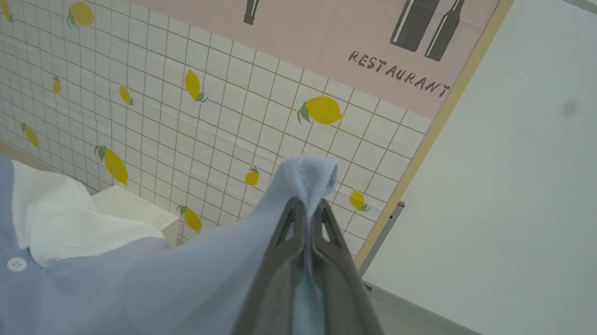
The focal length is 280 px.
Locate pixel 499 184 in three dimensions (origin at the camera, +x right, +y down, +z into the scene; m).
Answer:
(0.457, 0.040, 0.628)

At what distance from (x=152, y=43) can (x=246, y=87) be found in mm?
231

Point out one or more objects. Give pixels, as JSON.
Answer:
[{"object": "white collar", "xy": [65, 220]}]

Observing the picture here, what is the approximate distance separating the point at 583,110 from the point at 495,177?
20.0 centimetres

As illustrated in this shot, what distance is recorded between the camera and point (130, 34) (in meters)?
0.60

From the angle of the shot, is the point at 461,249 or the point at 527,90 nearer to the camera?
the point at 527,90

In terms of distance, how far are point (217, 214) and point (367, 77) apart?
47.4cm

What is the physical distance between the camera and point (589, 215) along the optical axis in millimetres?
589

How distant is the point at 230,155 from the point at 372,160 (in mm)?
308

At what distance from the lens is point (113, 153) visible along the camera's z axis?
73.9 cm

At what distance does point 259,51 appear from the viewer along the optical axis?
53.0cm

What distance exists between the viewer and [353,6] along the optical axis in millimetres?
459

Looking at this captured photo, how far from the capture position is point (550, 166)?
23.02 inches

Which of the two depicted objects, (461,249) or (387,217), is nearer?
(387,217)

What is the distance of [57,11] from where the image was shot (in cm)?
63.7

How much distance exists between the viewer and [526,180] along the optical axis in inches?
23.91

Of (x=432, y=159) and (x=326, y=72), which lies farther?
(x=432, y=159)

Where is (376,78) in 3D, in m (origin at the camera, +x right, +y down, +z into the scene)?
(0.134, -0.151, 0.484)
